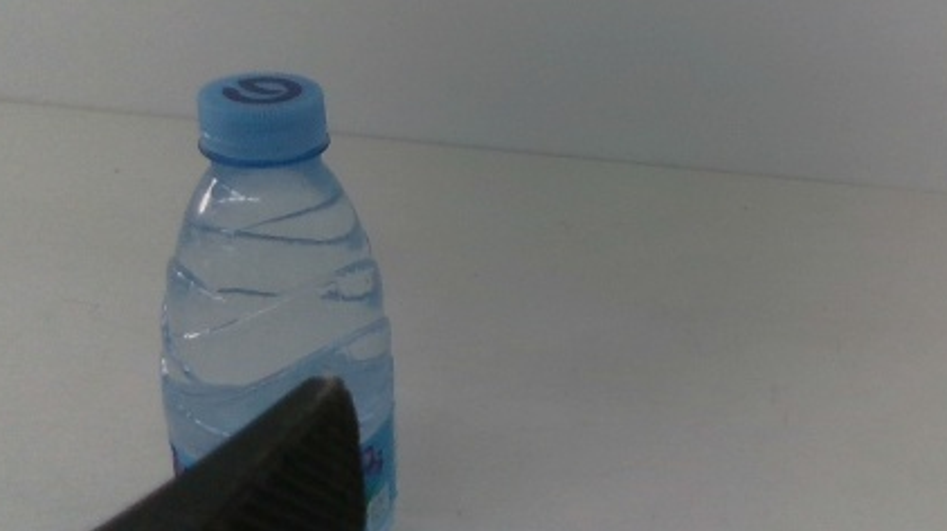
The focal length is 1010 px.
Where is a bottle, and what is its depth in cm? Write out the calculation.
Location: (275, 320)
Edges: (162, 331), (387, 326)
Apparent span = sqrt((387 - 162)**2 + (331 - 326)**2) = 225 px
Real span ~ 6.2 cm
Distance = focal length * real span / apparent span = 1010 * 6.2 / 225 = 27.8 cm
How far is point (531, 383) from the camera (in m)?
0.434
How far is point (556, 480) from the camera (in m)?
0.382
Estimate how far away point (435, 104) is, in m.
0.654
